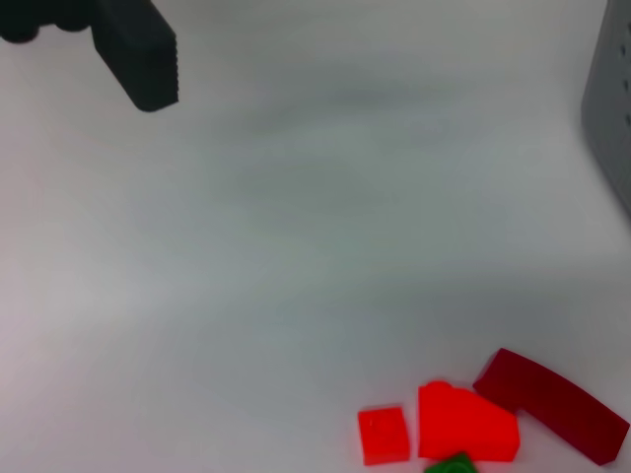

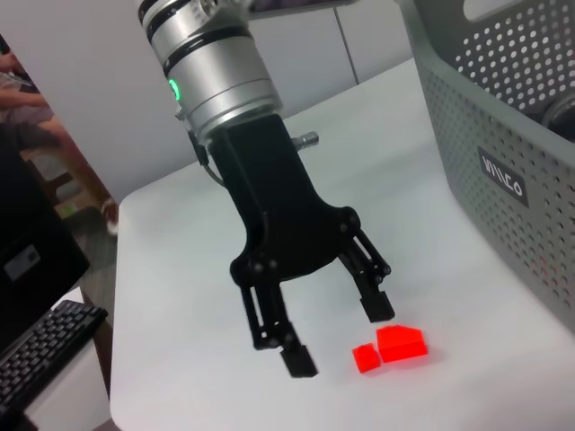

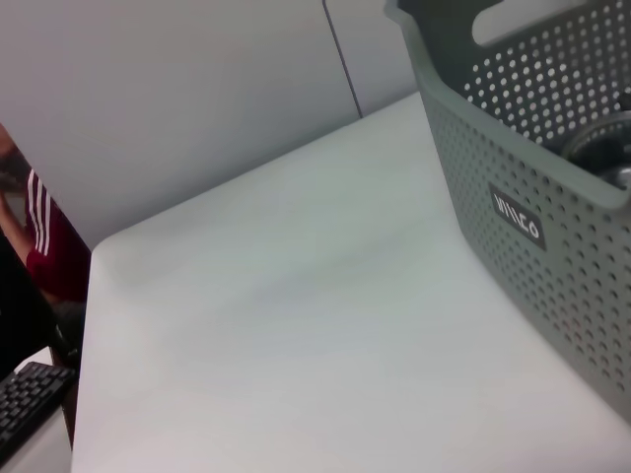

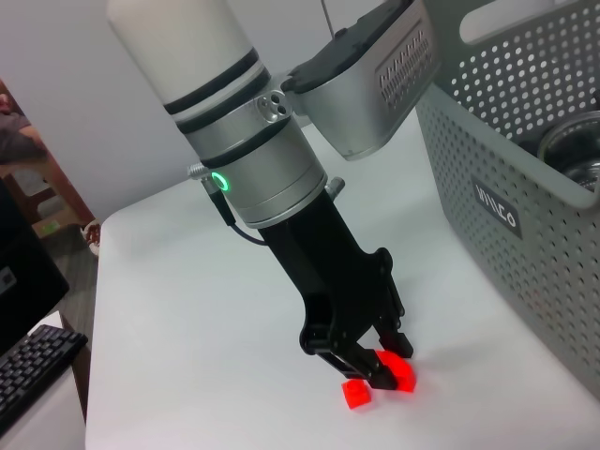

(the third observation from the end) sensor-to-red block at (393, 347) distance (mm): 385
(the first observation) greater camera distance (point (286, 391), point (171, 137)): point (171, 137)
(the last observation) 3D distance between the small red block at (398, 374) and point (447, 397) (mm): 34
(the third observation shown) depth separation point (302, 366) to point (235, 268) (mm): 139
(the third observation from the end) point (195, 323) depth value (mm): 506
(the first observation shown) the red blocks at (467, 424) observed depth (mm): 201
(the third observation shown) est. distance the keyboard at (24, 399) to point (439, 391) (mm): 708
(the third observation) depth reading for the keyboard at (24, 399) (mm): 866
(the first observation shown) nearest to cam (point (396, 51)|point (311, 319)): point (311, 319)
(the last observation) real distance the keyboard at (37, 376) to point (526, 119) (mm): 759
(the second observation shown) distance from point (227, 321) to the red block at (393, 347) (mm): 167
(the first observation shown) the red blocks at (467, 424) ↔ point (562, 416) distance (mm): 34
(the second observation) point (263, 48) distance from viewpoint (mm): 729
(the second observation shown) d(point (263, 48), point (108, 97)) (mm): 215
